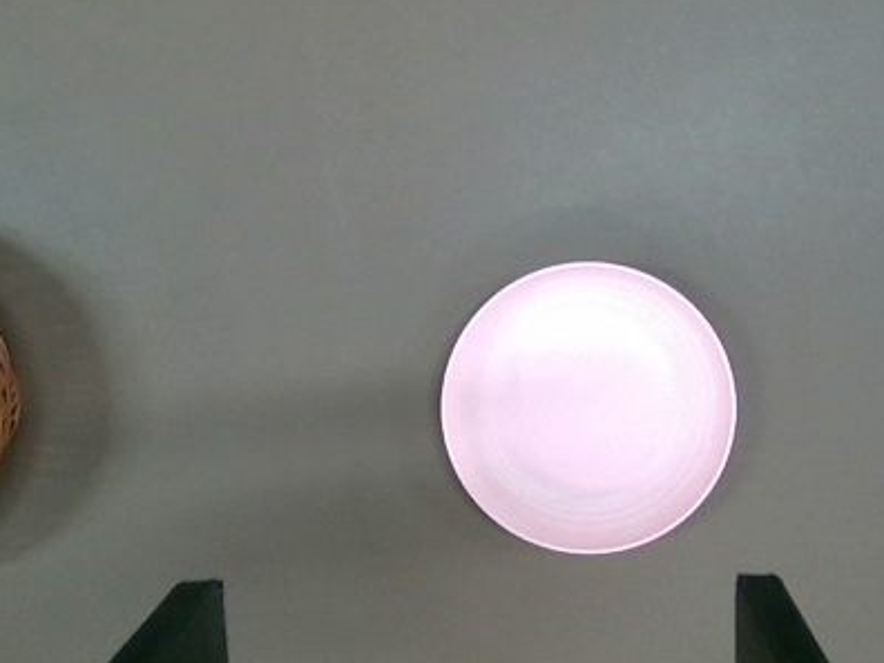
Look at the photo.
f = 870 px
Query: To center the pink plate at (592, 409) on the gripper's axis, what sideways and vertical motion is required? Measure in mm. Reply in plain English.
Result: The sideways and vertical offset from the gripper's axis to the pink plate at (592, 409) is 52 mm to the right and 81 mm down.
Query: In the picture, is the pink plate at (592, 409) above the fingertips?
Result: Yes.
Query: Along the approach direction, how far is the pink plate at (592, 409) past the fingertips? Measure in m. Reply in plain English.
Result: The approach depth from the fingertips to the pink plate at (592, 409) is about 0.426 m.
